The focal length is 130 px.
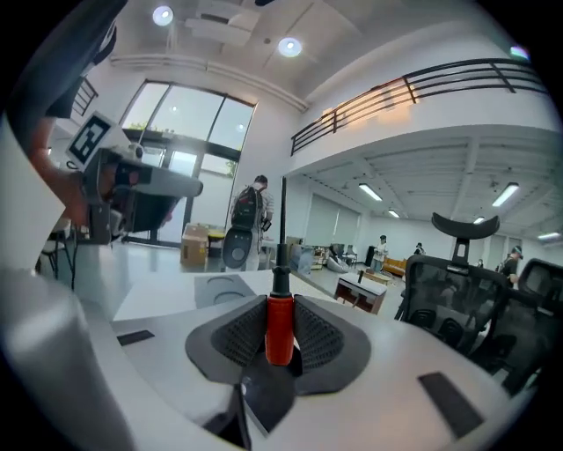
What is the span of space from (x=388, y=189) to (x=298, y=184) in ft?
8.57

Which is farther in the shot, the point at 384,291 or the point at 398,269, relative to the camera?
the point at 398,269

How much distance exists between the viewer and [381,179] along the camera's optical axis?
2638 millimetres

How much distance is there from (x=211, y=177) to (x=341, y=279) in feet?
11.46

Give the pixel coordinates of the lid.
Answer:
(218,288)

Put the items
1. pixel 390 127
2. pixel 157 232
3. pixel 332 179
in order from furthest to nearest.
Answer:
1. pixel 332 179
2. pixel 157 232
3. pixel 390 127

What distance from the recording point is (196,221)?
9.668 ft

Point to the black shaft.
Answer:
[282,220]

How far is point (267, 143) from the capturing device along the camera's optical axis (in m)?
3.23

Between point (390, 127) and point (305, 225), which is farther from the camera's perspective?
point (305, 225)

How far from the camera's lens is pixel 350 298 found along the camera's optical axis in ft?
5.21

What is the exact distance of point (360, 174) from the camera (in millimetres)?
2836

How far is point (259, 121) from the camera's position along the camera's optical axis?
9.871ft

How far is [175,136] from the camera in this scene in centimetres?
232.5

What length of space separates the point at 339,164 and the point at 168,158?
3995mm

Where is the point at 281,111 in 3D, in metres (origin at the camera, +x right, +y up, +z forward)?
(-0.018, 3.398, 3.207)

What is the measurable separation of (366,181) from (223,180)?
3725mm

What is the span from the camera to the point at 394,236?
15.643 ft

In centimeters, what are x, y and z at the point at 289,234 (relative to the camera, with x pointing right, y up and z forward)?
(25.0, -25.5, 402.8)
